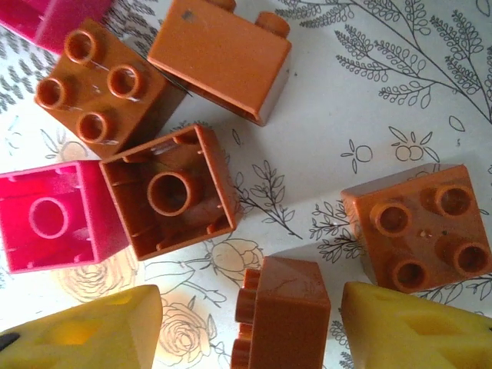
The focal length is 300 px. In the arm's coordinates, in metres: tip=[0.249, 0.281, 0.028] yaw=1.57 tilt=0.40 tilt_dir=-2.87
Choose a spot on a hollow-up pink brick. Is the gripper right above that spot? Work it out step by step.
Hollow-up pink brick: pixel (54, 223)
Spot straight below the gripper: (252, 298)
Gap right in the image ≈ -0.064 m
Gap up in the image ≈ 0.024 m
Image right, in the arm's axes = (cos(yaw), sin(yaw)) = (cos(1.57), sin(1.57)) = (0.001, 1.000)
Image up, in the arm's axes = (-sin(yaw), cos(yaw)) = (-1.000, 0.001)
Move = gap right × image right + gap up × image up = -0.064 × (0.001, 1.000) + 0.024 × (-1.000, 0.001) = (-0.024, -0.064) m
New position = tip + move = (0.249, 0.281) + (-0.024, -0.064) = (0.225, 0.217) m
Distance to move = √((-0.024)² + (-0.064)²) = 0.068 m
Lined up (within 0.02 m)? 0.068 ≥ 0.02, so no
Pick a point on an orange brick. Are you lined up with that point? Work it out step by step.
Orange brick: pixel (280, 307)
Spot straight below the gripper: (252, 298)
Gap right in the image ≈ 0.009 m
Gap up in the image ≈ 0.005 m, after correcting for the viewing angle (in raw pixels, the point is below the landing spot)
Image right, in the arm's axes = (cos(yaw), sin(yaw)) = (cos(1.57), sin(1.57)) = (0.001, 1.000)
Image up, in the arm's axes = (-sin(yaw), cos(yaw)) = (-1.000, 0.001)
Move = gap right × image right + gap up × image up = 0.009 × (0.001, 1.000) + 0.005 × (-1.000, 0.001) = (-0.005, 0.009) m
New position = tip + move = (0.249, 0.281) + (-0.005, 0.009) = (0.244, 0.290) m
Distance to move = √((-0.005)² + 0.009²) = 0.010 m
Lined up (within 0.02 m)? 0.010 < 0.02, so yes
